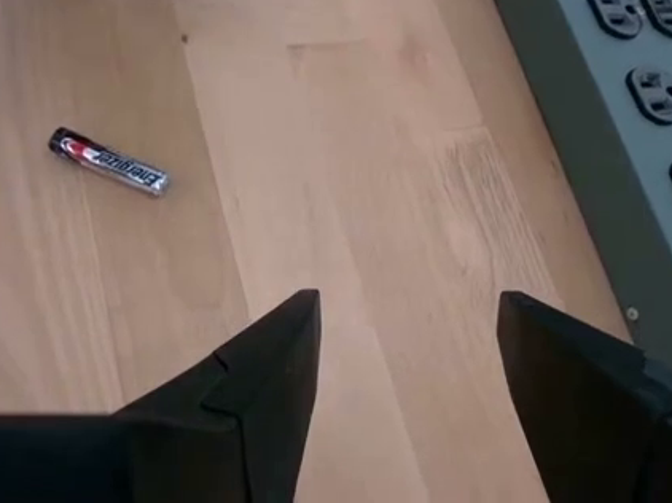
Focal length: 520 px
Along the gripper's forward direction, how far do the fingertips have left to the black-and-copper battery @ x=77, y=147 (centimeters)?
9.0 centimeters.
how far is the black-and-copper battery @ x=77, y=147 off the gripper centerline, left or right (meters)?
0.115 meters to the left.
